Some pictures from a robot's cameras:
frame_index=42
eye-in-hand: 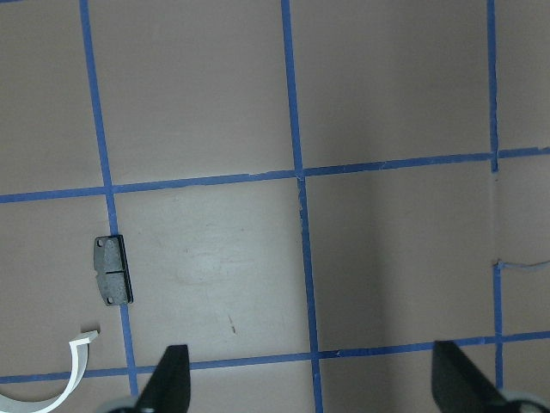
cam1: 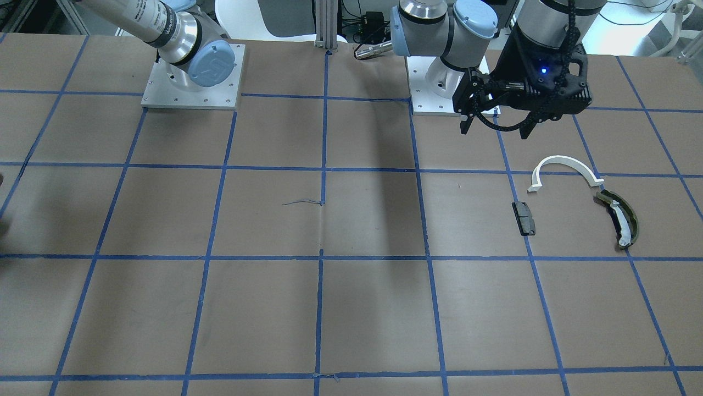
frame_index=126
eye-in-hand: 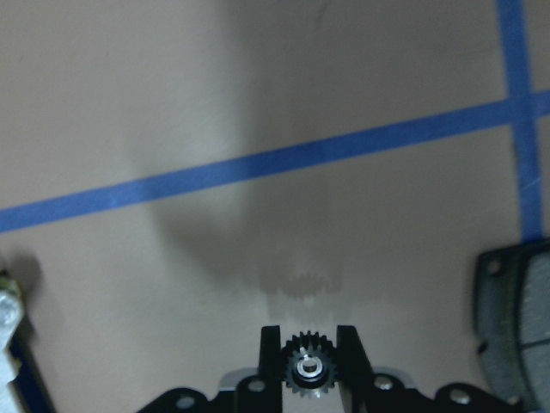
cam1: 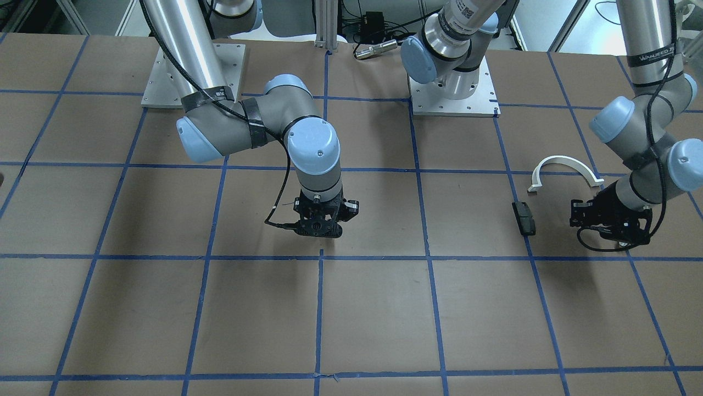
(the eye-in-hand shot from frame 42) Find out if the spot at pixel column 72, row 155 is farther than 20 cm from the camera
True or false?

true

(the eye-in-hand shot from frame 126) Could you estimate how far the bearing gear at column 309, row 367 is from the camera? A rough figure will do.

15 cm

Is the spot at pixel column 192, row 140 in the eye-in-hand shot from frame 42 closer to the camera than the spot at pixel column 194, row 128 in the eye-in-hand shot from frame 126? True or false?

false

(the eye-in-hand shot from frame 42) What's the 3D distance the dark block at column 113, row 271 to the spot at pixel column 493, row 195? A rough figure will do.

49 cm

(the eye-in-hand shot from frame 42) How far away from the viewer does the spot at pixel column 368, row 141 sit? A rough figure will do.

49 cm

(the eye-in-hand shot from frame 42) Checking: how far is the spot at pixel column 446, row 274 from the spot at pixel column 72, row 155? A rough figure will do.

49 cm

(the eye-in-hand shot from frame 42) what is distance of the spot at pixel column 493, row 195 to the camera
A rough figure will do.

50 cm

